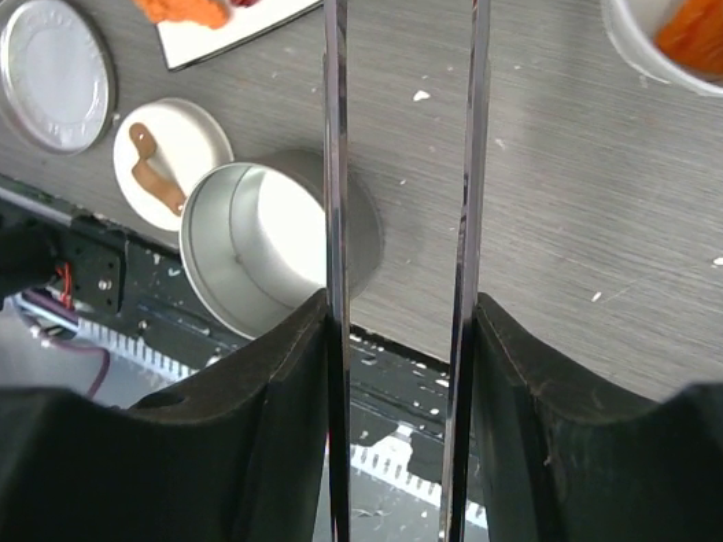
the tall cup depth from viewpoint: 0.191 m
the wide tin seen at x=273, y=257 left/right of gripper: Left
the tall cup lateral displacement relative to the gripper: Right 0.078 m
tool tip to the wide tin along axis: 0.193 m
